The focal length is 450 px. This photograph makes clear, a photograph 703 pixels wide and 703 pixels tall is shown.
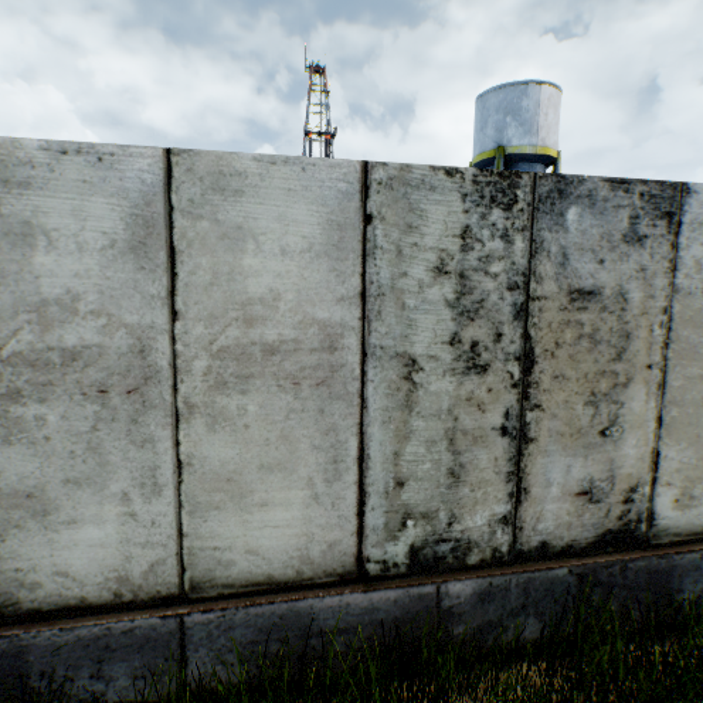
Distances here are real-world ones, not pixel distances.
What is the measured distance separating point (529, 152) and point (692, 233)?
2080 cm

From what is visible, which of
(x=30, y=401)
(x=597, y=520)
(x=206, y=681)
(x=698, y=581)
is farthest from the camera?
(x=698, y=581)

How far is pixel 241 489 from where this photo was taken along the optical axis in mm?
3067

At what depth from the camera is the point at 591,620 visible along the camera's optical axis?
3738mm

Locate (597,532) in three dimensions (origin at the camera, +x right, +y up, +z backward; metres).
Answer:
(1.99, -1.46, -3.74)

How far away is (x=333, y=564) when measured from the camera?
3.29 m

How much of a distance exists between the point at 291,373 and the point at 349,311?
22.5 inches

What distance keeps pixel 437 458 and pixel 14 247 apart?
3025 mm

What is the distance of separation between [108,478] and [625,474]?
3856 mm

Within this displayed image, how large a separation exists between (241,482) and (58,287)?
166cm

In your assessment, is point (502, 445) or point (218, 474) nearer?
point (218, 474)

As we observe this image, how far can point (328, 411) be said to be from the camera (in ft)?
10.2

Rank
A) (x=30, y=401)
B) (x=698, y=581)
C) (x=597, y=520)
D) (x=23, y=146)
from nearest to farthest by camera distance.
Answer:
(x=23, y=146) < (x=30, y=401) < (x=597, y=520) < (x=698, y=581)

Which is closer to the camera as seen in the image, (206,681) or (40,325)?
(40,325)

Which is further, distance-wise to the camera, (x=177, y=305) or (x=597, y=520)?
(x=597, y=520)

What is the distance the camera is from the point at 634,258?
3.47m

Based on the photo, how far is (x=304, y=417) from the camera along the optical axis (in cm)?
309

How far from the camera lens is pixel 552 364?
3.44 meters

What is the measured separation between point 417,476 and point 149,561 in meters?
1.90

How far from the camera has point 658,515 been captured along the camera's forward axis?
3.85 metres

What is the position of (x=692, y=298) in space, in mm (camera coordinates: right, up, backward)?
(2692, 423, -3627)

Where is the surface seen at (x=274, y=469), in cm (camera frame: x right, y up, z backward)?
(-53, -80, -310)

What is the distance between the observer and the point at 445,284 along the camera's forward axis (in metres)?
3.17
